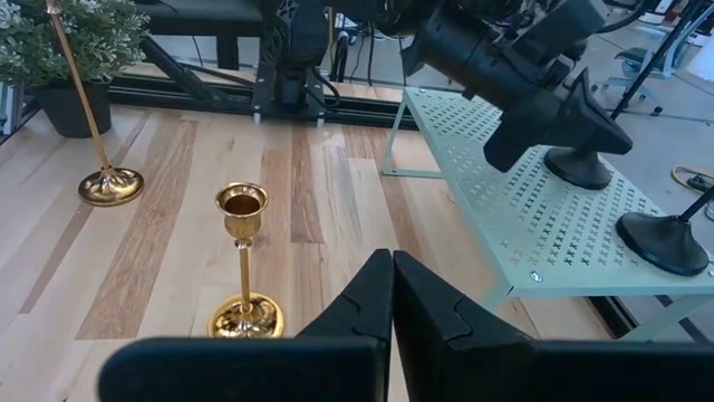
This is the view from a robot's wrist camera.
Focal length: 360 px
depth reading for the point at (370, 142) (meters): 0.620
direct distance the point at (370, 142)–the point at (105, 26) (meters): 0.388
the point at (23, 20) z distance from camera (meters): 0.363
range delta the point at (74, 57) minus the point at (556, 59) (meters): 0.104
